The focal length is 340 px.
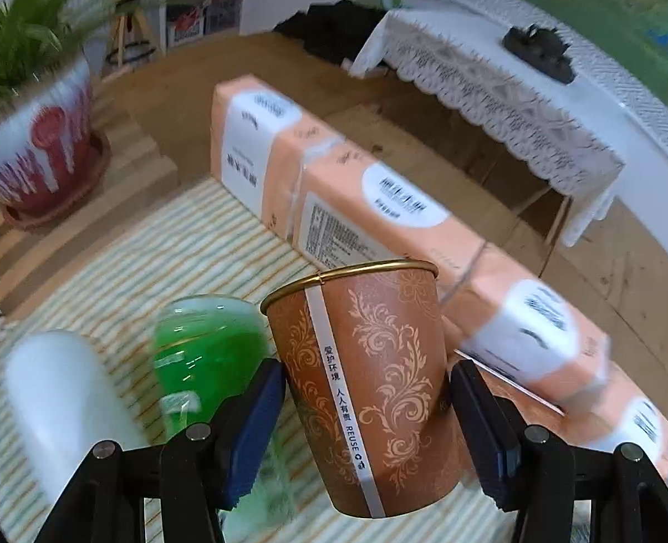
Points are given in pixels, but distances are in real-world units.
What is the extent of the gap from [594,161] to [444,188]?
0.384 m

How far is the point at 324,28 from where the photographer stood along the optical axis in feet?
3.461

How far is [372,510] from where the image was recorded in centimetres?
9.5

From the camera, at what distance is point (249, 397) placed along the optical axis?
9.2cm

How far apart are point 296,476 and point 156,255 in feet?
0.608

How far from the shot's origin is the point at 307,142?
0.202 metres

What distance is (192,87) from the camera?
891mm

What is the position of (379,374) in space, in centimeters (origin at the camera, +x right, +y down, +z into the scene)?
(1.3, 3.0, 9.8)

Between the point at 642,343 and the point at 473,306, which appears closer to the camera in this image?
the point at 473,306

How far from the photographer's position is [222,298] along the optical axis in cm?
16.5

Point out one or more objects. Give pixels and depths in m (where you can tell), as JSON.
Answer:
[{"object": "green bottle", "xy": [204, 341], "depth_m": 0.149}, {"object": "striped tablecloth", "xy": [143, 247], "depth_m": 0.240}, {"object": "brown paper cup", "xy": [371, 386], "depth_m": 0.097}, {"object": "white container", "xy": [60, 397]}]

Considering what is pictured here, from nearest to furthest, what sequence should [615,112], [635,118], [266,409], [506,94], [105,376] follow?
[266,409] < [105,376] < [506,94] < [615,112] < [635,118]

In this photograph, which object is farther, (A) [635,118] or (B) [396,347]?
(A) [635,118]

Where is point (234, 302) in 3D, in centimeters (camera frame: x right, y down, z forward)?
(-5.1, 1.5, 16.8)

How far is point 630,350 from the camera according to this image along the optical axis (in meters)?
0.647

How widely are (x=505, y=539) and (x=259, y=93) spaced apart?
37.1 centimetres

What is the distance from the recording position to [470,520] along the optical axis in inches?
6.79

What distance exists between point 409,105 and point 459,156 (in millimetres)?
252
